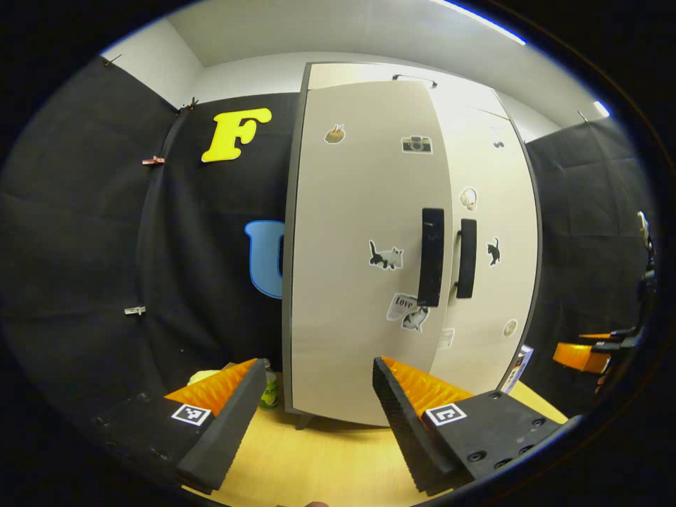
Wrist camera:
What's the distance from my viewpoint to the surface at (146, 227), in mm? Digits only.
657
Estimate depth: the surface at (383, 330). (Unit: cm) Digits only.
30.9
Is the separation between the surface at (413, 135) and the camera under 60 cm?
yes
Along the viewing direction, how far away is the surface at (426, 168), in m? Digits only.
0.284
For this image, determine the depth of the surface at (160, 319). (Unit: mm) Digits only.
656
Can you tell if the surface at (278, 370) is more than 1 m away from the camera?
no
